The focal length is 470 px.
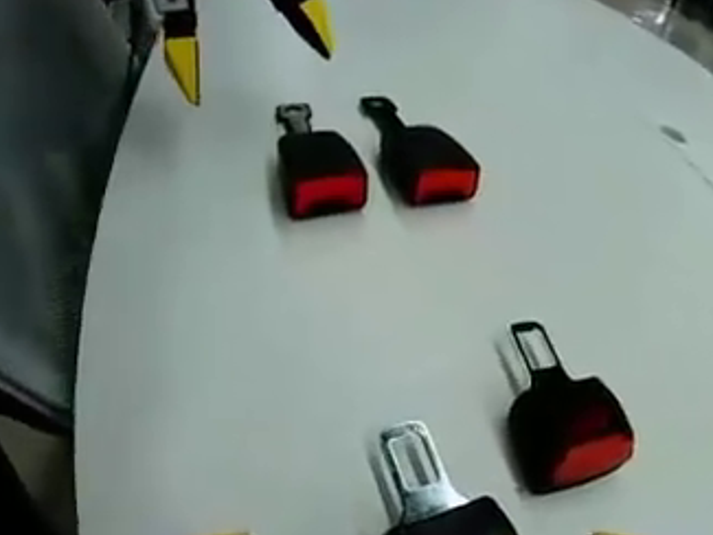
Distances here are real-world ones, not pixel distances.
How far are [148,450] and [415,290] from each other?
0.168 meters

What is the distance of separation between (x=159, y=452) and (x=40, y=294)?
132 mm

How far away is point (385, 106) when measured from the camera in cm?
41.0

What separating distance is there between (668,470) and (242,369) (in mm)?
233

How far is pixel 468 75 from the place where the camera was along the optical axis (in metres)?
0.529

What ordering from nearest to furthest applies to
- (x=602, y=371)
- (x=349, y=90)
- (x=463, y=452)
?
(x=463, y=452), (x=602, y=371), (x=349, y=90)

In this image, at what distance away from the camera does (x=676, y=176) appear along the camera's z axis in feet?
1.439

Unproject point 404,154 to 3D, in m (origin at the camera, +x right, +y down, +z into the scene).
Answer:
(0.032, -0.079, 0.317)

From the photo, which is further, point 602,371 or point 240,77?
point 240,77

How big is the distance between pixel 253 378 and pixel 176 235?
0.399 ft

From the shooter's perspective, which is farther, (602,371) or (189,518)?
(602,371)

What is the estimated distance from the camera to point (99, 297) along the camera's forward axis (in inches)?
9.75

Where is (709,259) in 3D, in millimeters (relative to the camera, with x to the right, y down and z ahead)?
(315, -21, 334)

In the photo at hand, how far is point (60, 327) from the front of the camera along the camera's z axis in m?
0.238

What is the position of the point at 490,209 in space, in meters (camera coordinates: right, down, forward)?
(0.097, -0.044, 0.331)

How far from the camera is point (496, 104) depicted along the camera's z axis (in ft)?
1.565

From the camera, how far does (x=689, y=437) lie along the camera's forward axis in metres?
0.207

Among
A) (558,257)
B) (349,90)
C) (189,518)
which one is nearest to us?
(189,518)

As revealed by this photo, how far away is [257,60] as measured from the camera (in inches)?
20.04

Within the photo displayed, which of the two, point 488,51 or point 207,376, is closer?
point 207,376

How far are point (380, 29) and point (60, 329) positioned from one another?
589mm

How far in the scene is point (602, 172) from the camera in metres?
0.403

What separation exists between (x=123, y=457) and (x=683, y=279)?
15.58 inches
